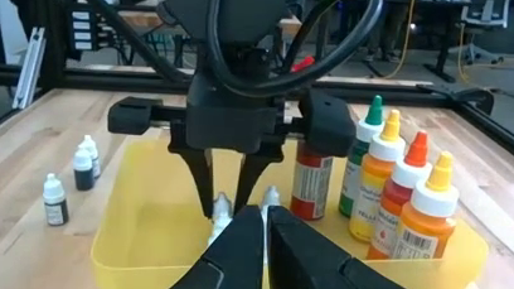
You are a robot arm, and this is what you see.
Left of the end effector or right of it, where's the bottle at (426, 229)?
right
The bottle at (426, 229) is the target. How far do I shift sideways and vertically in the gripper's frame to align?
11.7 cm right / 8.1 cm down
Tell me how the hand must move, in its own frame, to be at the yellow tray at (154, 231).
8.1 cm left / 13.9 cm down / 23.1 cm forward
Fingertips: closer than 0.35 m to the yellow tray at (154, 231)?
yes
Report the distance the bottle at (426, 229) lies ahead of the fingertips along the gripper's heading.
about 13.8 cm
